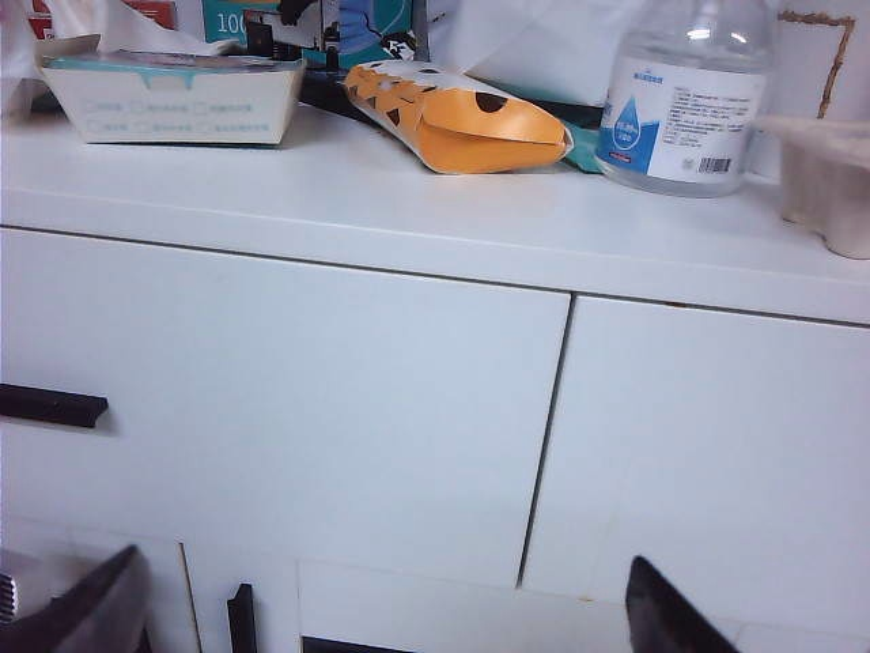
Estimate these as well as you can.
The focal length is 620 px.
> What two moves in the plane normal to the approach direction would put the TCP in line with the box at (118, 95)? Use a full sentence.
Centering the claw on the box at (118, 95) means moving it 16.5 cm to the left and 1.4 cm up.
> How much do the fingers need to go left or right to get in line with the bottle label? Use a full sentence.
The lateral shift required before the jaws line up with the bottle label is 12.0 cm to the right.
> if the hand moves 13 cm straight ahead, does it still fall short of the box at (118, 95)
yes
> vertical distance from gripper axis to the bottle label (end-effector frame)? Use a full sentence.
In the wrist view, the vertical jog that puts the tool tip in line with the bottle label is 0.5 cm up.
